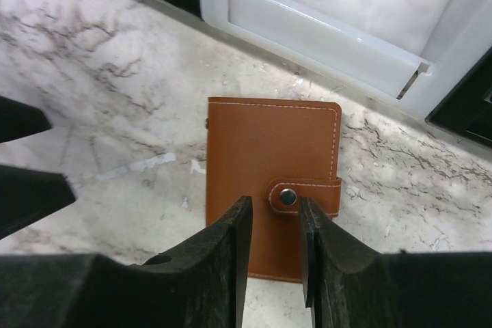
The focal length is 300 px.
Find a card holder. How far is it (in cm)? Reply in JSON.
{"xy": [273, 137], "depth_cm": 16.3}
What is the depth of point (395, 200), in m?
0.175
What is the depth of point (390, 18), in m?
0.163
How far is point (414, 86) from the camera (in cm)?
12.8
